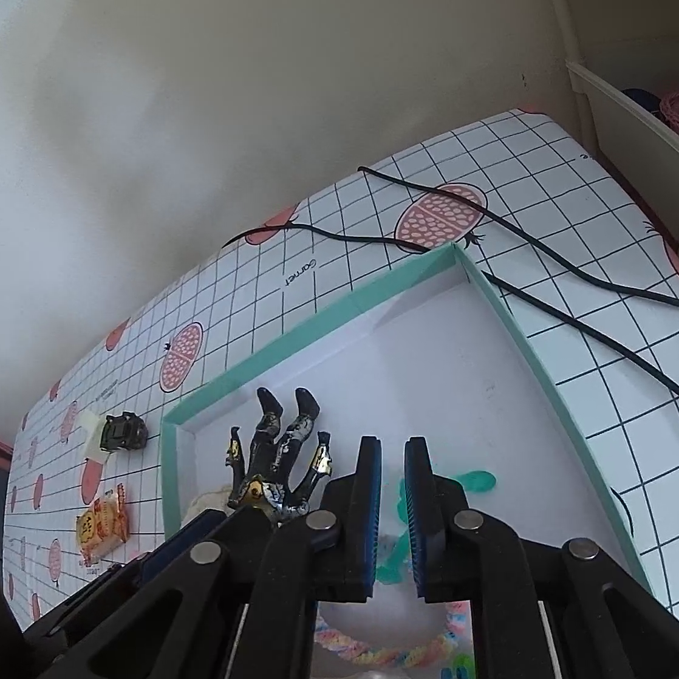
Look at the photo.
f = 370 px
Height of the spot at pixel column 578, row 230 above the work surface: 0.000 m
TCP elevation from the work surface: 0.049 m
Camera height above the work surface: 0.168 m
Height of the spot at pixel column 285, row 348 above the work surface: 0.022 m
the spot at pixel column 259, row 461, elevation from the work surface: 0.035 m
